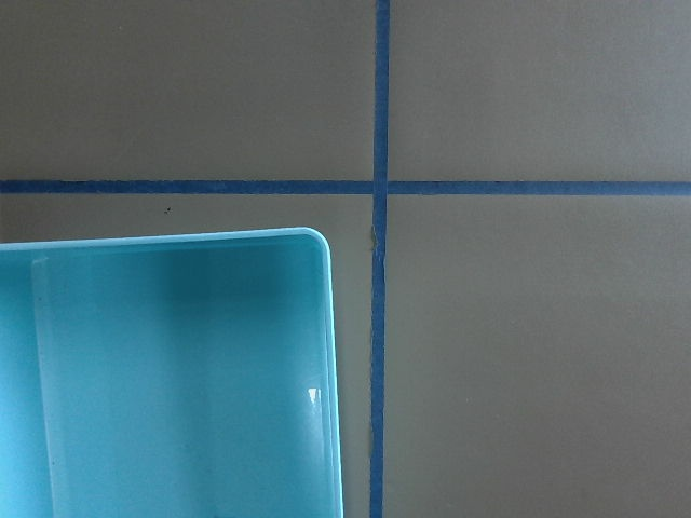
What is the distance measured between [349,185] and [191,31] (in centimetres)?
16.4

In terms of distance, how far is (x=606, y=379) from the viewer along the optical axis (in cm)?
38.7

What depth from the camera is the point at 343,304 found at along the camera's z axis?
1.264ft

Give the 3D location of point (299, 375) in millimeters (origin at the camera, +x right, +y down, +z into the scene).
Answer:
(-36, 91, 385)

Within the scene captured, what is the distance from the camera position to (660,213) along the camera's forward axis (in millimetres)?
379

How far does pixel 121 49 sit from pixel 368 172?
207mm

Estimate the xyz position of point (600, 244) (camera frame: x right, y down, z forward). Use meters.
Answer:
(0.194, -0.010, 0.381)

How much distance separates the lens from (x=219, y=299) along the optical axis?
38.2 cm

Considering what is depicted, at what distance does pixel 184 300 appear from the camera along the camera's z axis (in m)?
0.382

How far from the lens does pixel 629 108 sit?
375 millimetres

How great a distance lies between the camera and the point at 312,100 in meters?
0.376

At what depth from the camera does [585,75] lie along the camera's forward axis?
0.373 m

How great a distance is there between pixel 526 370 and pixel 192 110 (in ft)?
1.063

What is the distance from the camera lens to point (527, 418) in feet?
1.278

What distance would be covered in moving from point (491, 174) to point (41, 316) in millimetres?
361

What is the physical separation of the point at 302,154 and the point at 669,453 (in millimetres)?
370

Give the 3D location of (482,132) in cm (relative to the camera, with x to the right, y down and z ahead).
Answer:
(10.2, -9.5, 37.7)

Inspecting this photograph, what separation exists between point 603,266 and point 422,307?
14.1cm
